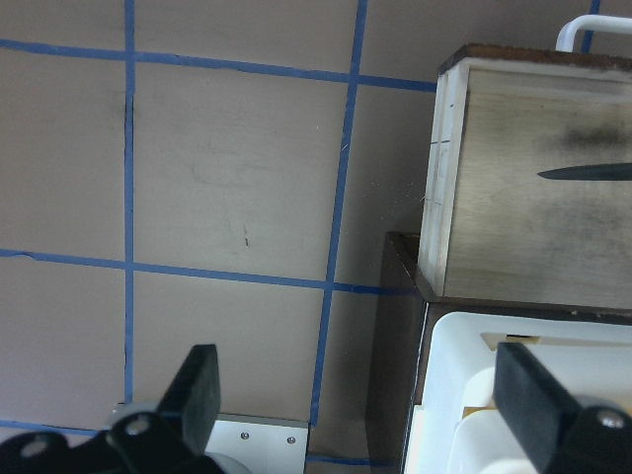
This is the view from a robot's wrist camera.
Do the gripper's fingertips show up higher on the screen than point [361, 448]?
yes

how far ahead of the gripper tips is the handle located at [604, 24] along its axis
22.4 centimetres

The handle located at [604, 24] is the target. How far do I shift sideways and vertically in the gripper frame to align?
19.3 centimetres right, 15.5 centimetres up

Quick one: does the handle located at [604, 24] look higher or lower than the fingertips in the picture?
higher

